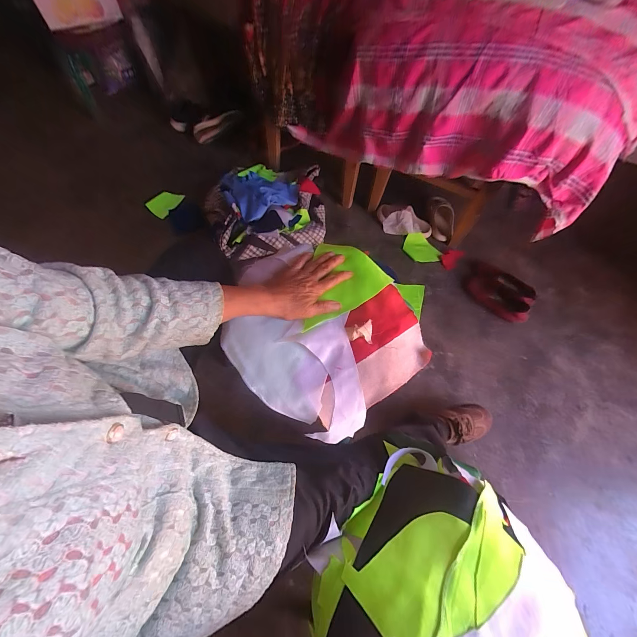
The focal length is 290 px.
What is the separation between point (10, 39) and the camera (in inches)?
45.88

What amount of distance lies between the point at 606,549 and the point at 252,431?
3.079 ft

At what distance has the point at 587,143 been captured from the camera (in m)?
0.596

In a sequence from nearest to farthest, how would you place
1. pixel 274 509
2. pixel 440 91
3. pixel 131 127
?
pixel 274 509 → pixel 440 91 → pixel 131 127

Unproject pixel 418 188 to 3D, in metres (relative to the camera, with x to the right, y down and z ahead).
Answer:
(0.372, -0.484, 1.067)

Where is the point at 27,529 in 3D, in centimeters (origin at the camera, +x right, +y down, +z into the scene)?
(-17.2, 12.5, 17.0)

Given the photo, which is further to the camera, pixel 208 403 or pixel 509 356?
pixel 509 356

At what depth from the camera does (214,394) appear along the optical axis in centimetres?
83.9

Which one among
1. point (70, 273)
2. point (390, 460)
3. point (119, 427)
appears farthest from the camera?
point (390, 460)

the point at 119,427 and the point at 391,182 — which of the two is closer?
the point at 119,427

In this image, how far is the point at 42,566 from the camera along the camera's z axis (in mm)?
176

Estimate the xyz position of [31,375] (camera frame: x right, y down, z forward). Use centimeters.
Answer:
(-23.2, 4.6, 23.2)

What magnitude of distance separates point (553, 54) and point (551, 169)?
21.3 centimetres

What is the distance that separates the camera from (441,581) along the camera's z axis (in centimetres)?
39.5

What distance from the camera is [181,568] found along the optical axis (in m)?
0.331

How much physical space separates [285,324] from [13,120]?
1.634m

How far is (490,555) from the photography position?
0.414 metres

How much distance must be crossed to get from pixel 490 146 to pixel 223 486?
865mm

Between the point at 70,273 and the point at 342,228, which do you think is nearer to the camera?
the point at 70,273

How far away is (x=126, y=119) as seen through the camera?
4.350 ft

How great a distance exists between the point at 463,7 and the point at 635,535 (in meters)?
1.265

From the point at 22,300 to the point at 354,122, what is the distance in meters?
0.796

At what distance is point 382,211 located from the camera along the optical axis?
42.41 inches
